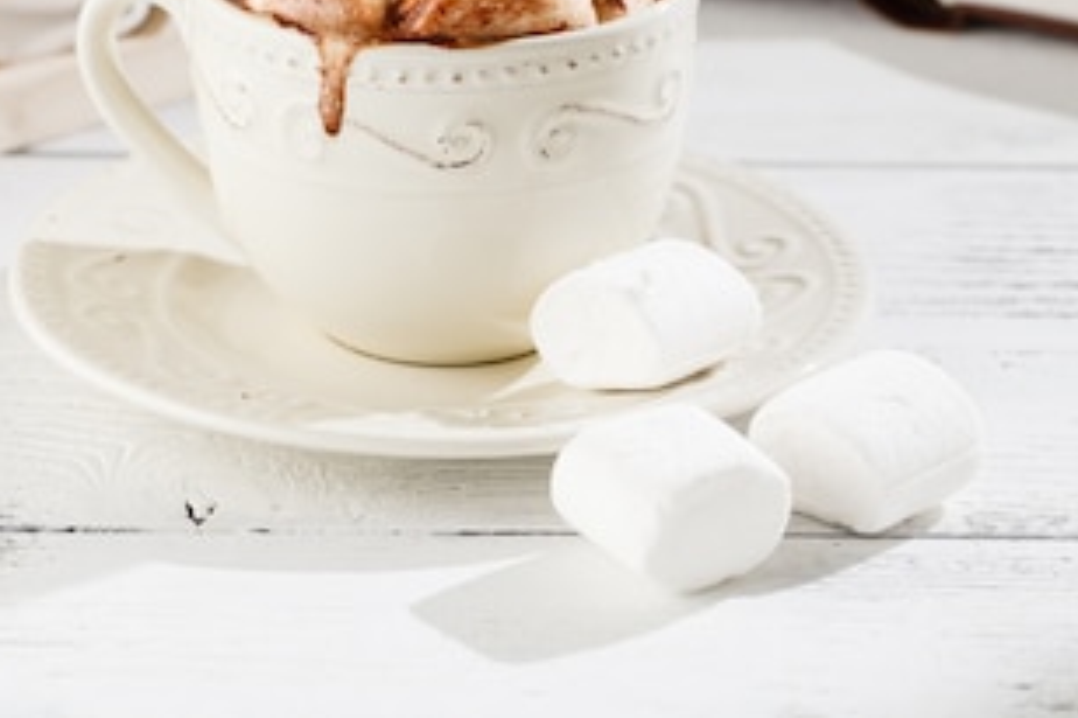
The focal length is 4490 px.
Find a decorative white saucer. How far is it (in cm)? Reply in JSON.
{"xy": [362, 404], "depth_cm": 82.8}
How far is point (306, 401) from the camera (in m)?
0.826
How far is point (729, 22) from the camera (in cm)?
107.4
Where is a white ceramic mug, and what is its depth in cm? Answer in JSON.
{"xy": [407, 159], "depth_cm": 81.8}
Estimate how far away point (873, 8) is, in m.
1.077
